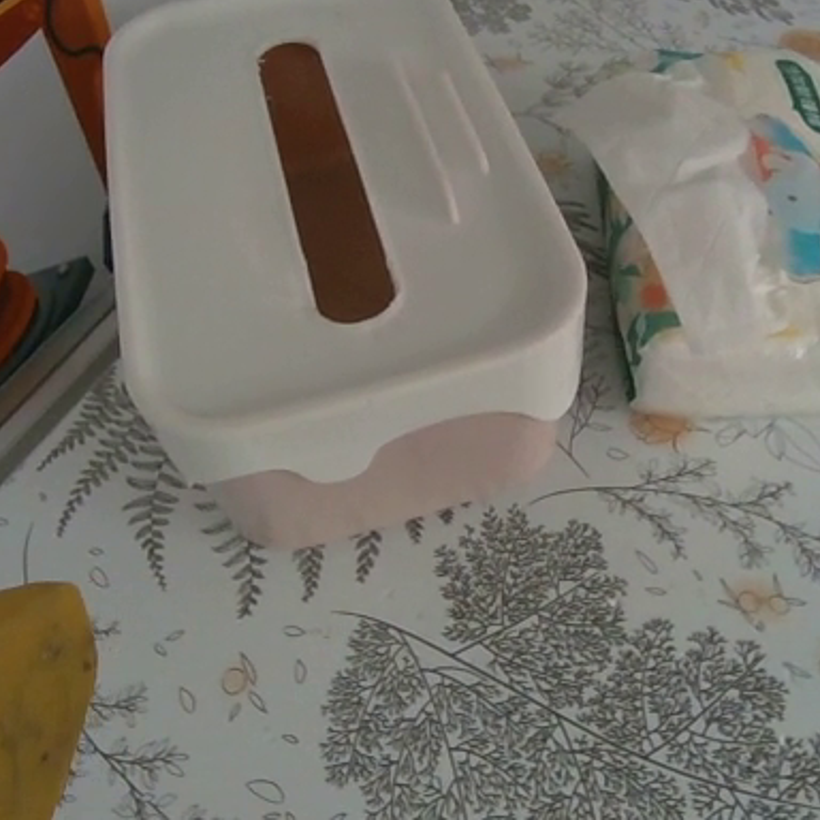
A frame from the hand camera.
**Question:** please estimate depth for the white slotted box @ x=340, y=223
**Answer:** 253 mm

**Question:** how far is the white slotted box @ x=340, y=223 off the gripper centerline, left or right?
**Answer:** left: 45 mm

